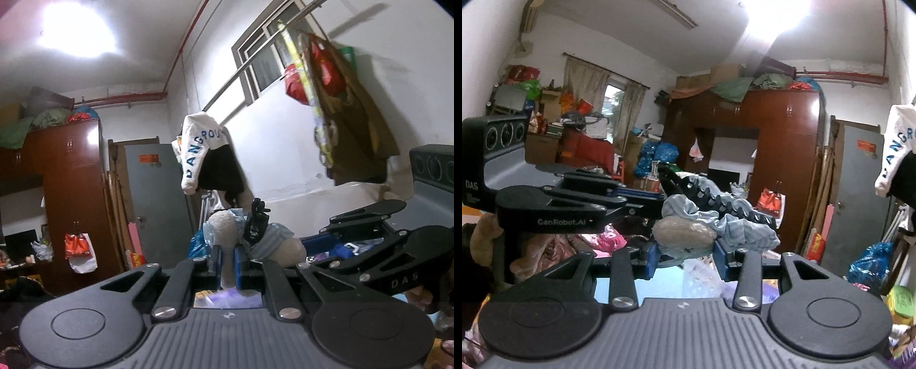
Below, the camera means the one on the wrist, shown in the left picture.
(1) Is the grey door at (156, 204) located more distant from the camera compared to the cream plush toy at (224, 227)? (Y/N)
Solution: Y
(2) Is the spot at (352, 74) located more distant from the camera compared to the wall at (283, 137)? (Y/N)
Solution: N
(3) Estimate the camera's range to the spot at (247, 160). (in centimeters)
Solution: 146.7
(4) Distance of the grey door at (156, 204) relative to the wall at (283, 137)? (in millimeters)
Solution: 1936
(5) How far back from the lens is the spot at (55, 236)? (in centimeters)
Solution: 172.1
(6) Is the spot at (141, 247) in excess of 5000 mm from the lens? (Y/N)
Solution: N
